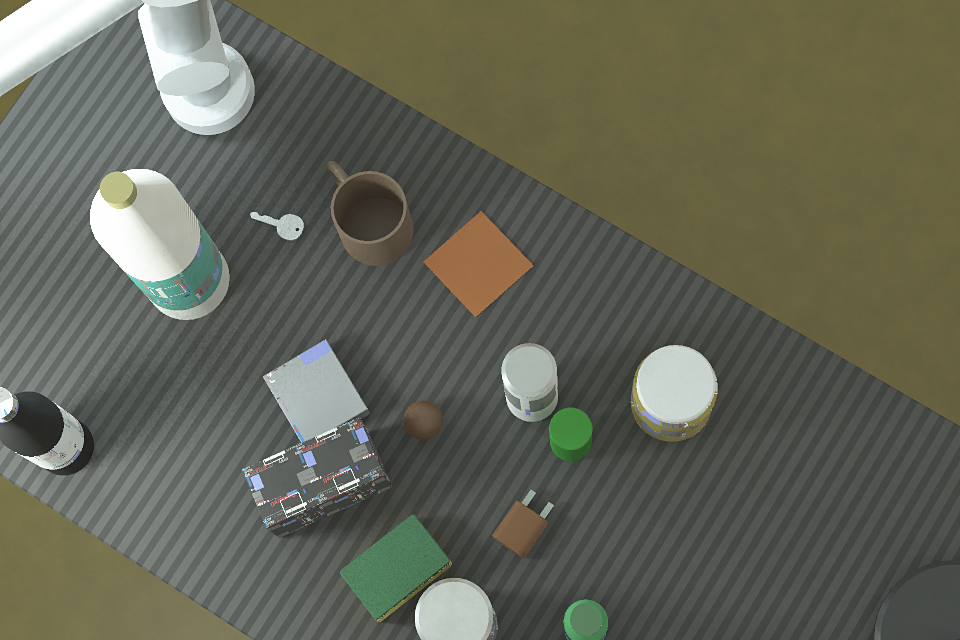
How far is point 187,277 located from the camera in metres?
1.78

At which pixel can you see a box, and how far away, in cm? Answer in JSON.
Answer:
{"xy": [317, 478], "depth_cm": 178.1}

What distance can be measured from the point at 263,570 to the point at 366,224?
375 mm

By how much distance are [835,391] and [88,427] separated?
768 mm

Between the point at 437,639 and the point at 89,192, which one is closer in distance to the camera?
the point at 437,639

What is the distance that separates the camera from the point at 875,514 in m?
1.83

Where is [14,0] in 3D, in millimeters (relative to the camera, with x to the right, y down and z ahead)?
(-769, -528, 3016)

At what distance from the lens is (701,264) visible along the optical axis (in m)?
2.85

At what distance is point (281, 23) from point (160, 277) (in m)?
1.31

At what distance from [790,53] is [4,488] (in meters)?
1.42

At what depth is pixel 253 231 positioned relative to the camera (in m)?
1.93

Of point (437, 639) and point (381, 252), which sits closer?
point (437, 639)

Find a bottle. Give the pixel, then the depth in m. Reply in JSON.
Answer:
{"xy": [159, 243], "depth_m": 1.679}

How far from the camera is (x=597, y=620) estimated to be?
1702 millimetres

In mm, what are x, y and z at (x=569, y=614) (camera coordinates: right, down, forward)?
(85, 279, 1727)

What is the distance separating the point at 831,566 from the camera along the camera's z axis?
1816 mm

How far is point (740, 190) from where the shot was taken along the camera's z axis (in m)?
2.88

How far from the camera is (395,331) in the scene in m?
1.90
